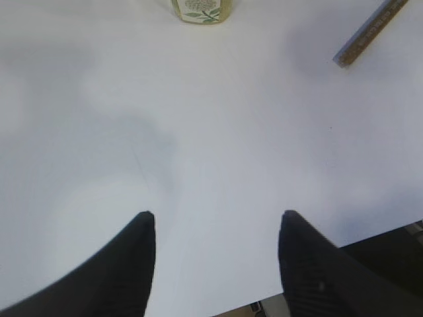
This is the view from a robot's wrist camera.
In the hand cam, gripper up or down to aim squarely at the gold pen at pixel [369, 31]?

up

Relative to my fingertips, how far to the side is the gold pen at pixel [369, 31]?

15.4 centimetres right

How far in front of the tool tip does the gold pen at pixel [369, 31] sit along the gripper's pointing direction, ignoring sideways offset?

approx. 24.6 centimetres

